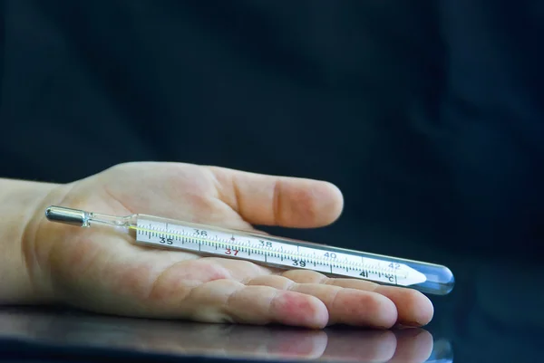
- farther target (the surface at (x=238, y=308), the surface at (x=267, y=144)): the surface at (x=267, y=144)
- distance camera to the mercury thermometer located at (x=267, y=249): 28.4 cm
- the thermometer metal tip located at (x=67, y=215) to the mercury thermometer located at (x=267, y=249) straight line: 6.0 cm
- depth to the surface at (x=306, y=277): 27.7 cm
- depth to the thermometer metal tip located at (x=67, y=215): 27.2 cm
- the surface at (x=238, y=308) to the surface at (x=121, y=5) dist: 16.5 cm
